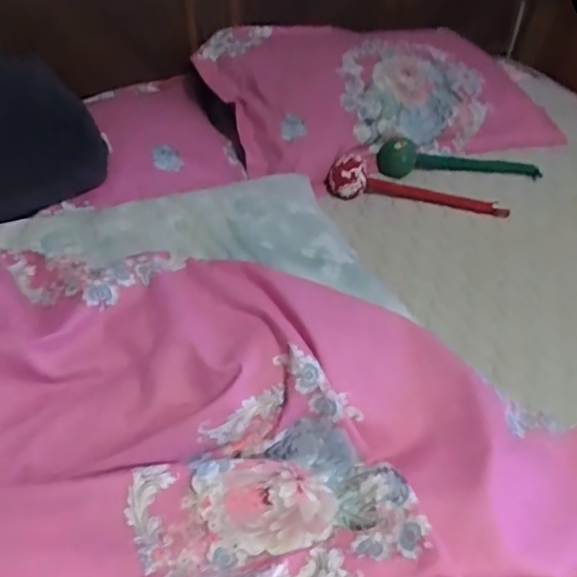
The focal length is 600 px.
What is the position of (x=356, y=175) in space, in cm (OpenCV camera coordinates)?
(12.4, -20.7, 109.3)

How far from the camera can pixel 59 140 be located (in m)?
1.14

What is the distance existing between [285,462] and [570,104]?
3.624 feet

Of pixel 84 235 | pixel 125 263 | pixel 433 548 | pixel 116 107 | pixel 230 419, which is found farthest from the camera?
pixel 116 107

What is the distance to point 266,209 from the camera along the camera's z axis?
0.94 metres

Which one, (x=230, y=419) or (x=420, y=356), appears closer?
(x=230, y=419)

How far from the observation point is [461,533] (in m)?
0.61

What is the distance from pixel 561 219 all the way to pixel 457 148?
0.26 meters

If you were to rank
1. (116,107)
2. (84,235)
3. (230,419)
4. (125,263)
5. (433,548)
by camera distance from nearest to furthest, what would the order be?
(433,548), (230,419), (125,263), (84,235), (116,107)

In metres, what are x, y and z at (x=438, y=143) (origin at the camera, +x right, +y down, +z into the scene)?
(0.299, -0.290, 1.195)

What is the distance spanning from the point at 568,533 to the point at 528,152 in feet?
2.74

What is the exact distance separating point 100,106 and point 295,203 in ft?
1.66

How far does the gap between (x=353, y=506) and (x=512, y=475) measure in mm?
183

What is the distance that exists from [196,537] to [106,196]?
0.59m

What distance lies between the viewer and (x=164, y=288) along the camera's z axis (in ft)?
2.40

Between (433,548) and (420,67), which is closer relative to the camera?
(433,548)

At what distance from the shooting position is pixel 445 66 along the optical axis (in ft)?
3.97

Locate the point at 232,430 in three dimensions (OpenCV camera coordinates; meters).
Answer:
(-0.064, 0.163, 0.681)

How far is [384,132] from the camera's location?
3.833ft

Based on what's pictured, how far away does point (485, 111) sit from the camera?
1.23 m

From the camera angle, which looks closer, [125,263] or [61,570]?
[61,570]

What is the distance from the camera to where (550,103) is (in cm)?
134.6

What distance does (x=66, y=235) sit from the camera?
0.87 metres
